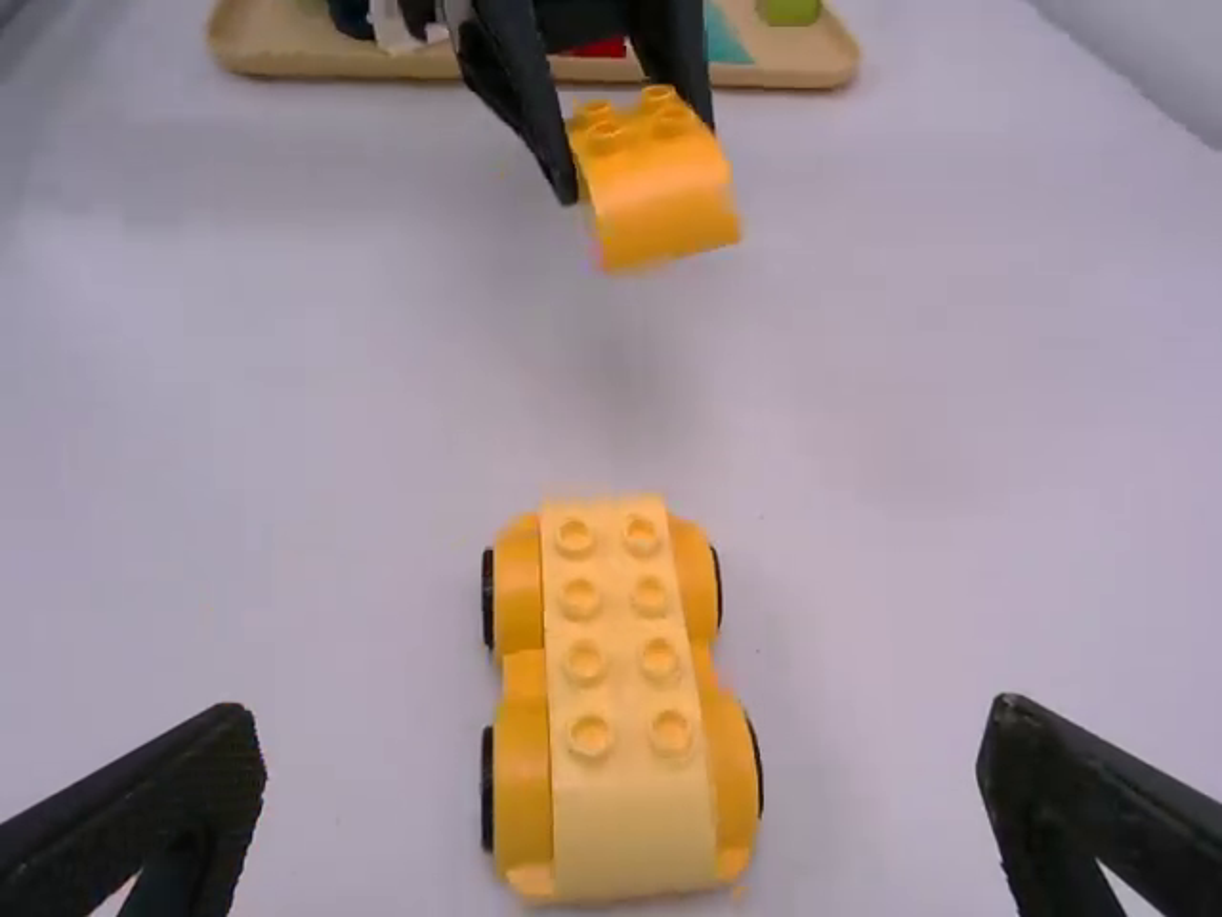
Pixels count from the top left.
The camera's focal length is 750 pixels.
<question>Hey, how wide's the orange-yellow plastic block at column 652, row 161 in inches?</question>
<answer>About 1.3in, judging by the image.</answer>
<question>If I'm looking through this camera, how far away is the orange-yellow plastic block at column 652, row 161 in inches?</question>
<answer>Depth: 6.6in.</answer>
